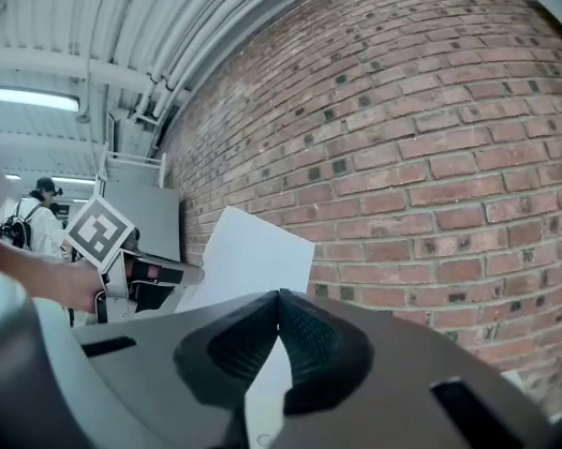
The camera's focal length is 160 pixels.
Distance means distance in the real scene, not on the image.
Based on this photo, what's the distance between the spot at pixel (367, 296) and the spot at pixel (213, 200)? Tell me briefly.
About 31.2 inches.
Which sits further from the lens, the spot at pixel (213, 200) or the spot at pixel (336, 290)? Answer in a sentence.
That's the spot at pixel (213, 200).
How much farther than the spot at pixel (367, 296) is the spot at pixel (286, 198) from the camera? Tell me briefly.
Looks like 5.9 inches.
